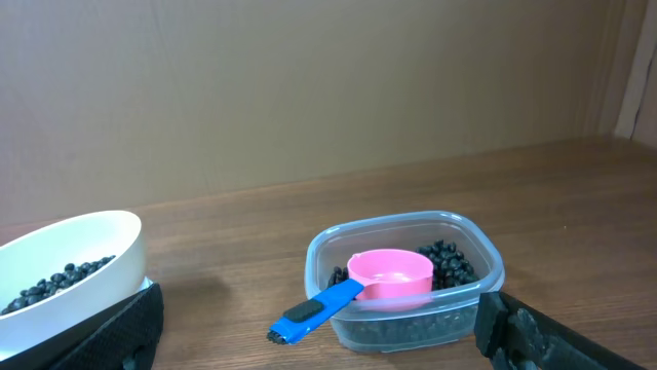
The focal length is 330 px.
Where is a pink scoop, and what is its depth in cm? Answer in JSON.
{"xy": [393, 271], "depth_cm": 31.5}
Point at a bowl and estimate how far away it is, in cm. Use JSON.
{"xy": [89, 236], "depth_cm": 39.2}
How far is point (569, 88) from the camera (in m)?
0.589
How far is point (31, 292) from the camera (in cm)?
33.8
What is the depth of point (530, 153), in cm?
59.4
